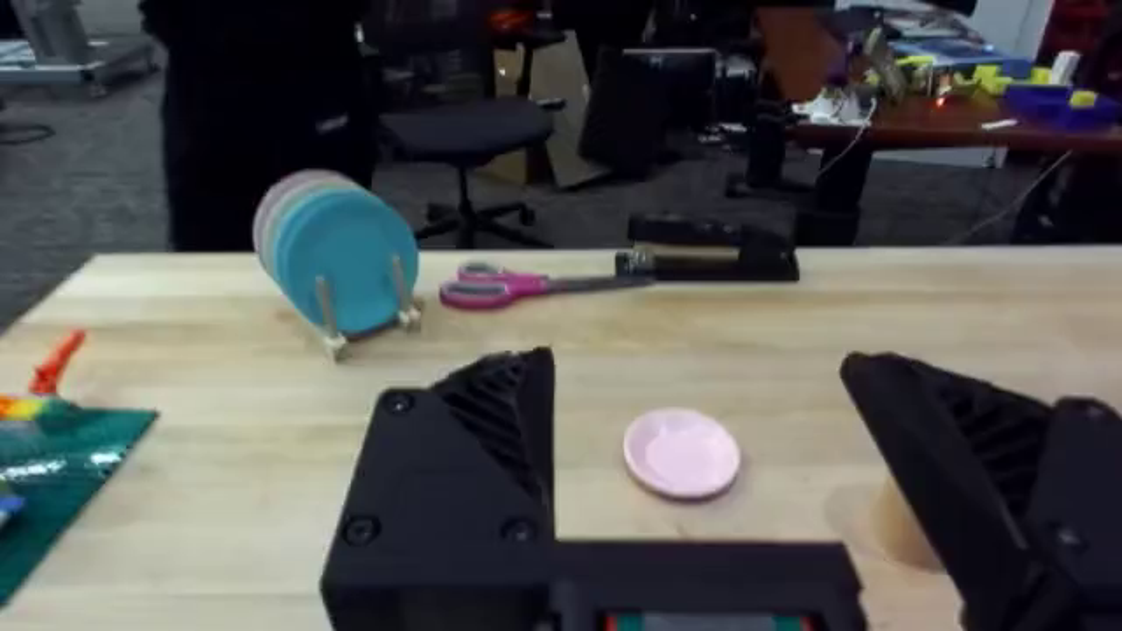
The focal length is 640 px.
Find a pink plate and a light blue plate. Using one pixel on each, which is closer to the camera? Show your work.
Pink plate: pixel (679, 447), depth ~ 45.0 cm
Light blue plate: pixel (344, 233), depth ~ 52.4 cm
Compare the depths: 45.0 < 52.4
Closer: pink plate
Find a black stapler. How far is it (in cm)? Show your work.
Location: (688, 248)
Edge pixels: (632, 248), (793, 248)
Size in the image = 793 - 632 = 161 px
Real size ~ 16.2 cm
Distance = focal length * real size / size in the image = 640 * 16.2 / 161 = 64.4 cm
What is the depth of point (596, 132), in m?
2.98
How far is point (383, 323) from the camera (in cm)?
56.7
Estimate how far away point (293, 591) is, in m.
0.37
